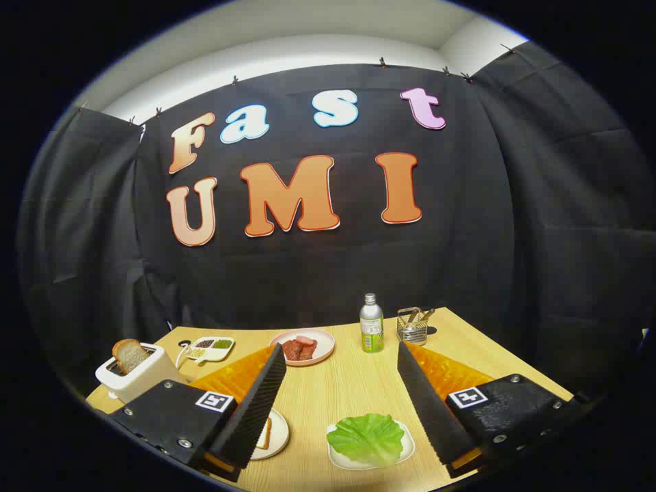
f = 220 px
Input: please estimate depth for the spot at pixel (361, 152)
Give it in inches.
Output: Approx. 29.6 inches.
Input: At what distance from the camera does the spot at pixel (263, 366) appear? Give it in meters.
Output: Approx. 0.106 meters.
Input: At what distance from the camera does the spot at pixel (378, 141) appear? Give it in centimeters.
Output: Approx. 74.3 centimeters.
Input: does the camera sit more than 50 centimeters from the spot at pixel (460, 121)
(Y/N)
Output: Y.
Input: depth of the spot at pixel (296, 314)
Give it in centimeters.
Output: Approx. 84.1 centimeters.
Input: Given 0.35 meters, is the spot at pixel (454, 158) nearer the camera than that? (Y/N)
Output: N.
